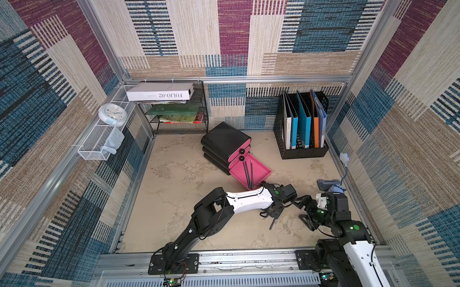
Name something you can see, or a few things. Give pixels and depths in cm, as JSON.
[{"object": "pink top drawer", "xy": [241, 148], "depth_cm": 92.9}, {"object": "pink bottom drawer", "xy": [260, 171], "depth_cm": 101.9}, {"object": "black pink drawer unit", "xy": [229, 153], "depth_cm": 88.6}, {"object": "pink middle drawer", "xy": [235, 160], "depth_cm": 94.8}, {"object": "dark blue binder", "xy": [321, 112], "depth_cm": 90.0}, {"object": "black mesh shelf rack", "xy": [190, 116], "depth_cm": 104.3}]
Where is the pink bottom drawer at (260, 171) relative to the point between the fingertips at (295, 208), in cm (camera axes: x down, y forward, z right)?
-13.4, 22.4, -11.7
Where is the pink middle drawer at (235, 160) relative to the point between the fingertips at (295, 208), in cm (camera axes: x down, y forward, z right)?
-20.0, 15.3, -25.8
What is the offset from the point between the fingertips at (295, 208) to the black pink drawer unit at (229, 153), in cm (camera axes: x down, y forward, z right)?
-23.8, 9.0, -28.9
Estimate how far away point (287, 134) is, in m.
0.937
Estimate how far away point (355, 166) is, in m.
0.989
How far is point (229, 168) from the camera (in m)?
0.953
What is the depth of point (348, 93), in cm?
101.6
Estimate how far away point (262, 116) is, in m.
1.186
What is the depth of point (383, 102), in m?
0.789
